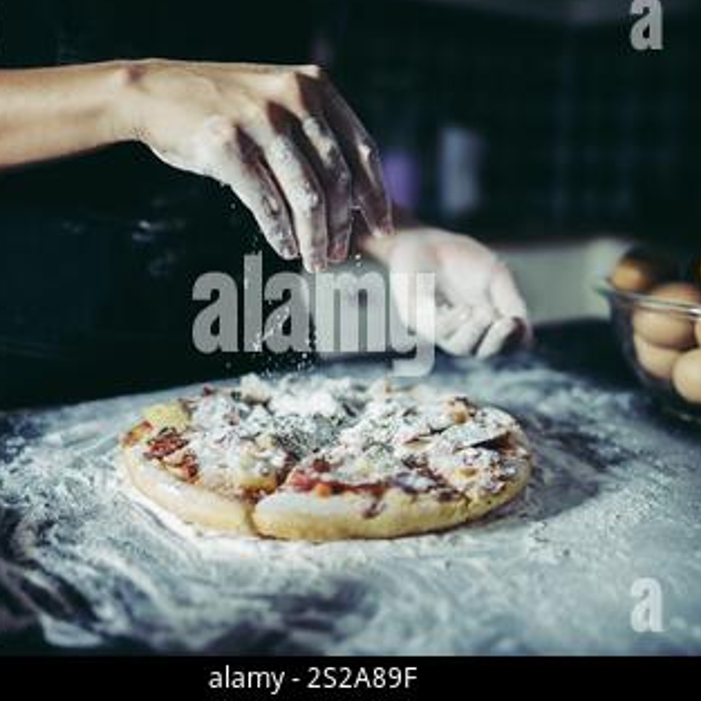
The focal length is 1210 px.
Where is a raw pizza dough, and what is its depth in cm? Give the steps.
Location: (328, 458)
Endpoints: (126, 458), (529, 462)
Apparent size = sqrt((529 - 126)^2 + (462 - 458)^2) = 403 px
True size ≈ 22.8 cm
Distance = focal length * true size / apparent size = 1210 * 22.8 / 403 = 68.5 cm
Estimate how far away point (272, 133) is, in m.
0.633
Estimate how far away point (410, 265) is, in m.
0.855
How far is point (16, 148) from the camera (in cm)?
72.1
